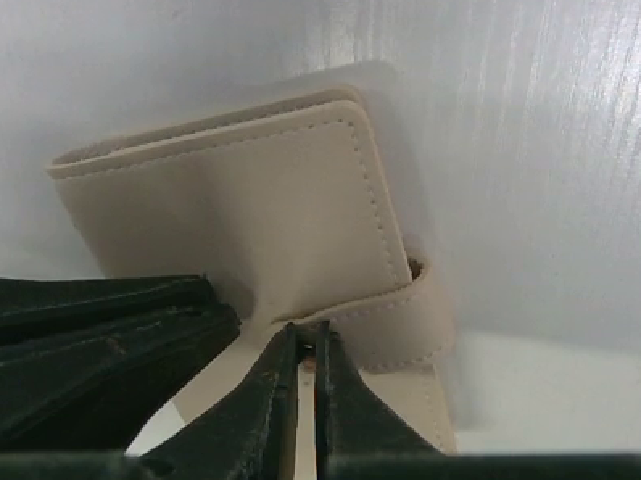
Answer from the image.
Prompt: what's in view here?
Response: A beige wallet-like item with a strap on a pale shiny surface, plus dark gripper fingers.

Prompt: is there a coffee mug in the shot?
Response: No, no mug in view.

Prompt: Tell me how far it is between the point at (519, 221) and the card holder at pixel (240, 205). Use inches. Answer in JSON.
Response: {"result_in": 2.4}

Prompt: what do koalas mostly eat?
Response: Koalas mostly eat eucalyptus leaves.

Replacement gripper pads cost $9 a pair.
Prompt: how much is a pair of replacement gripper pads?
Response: A pair costs $9.

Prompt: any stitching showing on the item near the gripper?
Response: Yes, along its edges.

